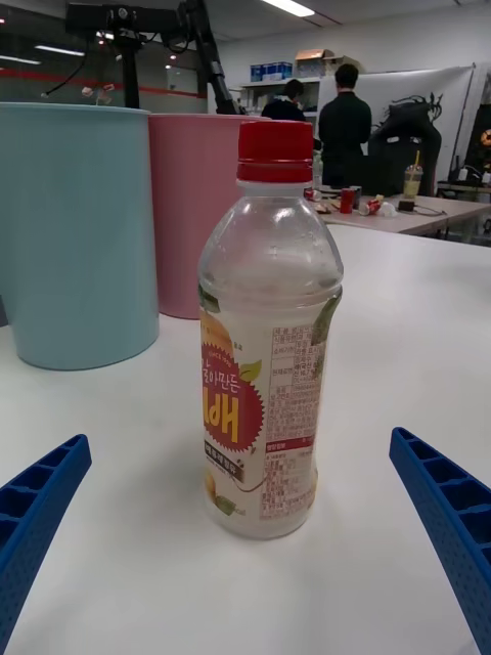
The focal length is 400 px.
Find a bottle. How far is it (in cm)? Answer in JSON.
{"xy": [270, 288], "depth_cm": 16.1}
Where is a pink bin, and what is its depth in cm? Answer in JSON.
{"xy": [193, 169], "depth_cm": 40.6}
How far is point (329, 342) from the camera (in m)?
0.441
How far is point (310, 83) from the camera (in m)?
6.520
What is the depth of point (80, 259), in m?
0.335
